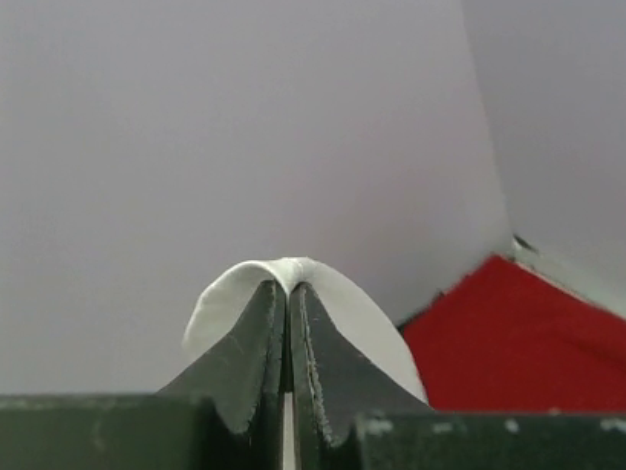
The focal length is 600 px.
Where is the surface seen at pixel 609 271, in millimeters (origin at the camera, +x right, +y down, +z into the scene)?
(349, 43, 717)

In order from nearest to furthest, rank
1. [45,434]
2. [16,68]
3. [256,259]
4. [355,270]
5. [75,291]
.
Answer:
[45,434] → [16,68] → [75,291] → [256,259] → [355,270]

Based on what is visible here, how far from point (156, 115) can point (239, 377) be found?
0.508 meters

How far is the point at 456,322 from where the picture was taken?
699 millimetres

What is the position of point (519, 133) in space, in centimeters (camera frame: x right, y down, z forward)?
(24.4, -12.0, 71.7)

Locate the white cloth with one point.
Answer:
[225,300]

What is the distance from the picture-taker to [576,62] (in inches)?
22.55

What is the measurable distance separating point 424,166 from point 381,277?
0.502ft

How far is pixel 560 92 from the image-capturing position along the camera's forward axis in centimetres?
61.4

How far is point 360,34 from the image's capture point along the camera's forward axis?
62.7 cm

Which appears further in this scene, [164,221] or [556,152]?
[556,152]

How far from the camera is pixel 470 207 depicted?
2.661 ft

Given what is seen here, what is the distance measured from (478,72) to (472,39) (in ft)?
0.145

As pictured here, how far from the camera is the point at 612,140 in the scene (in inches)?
23.24

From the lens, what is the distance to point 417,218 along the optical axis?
771mm

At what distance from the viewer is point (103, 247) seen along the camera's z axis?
582 mm

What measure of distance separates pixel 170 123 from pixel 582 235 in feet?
1.622

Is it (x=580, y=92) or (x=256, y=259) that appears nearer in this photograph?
(x=580, y=92)
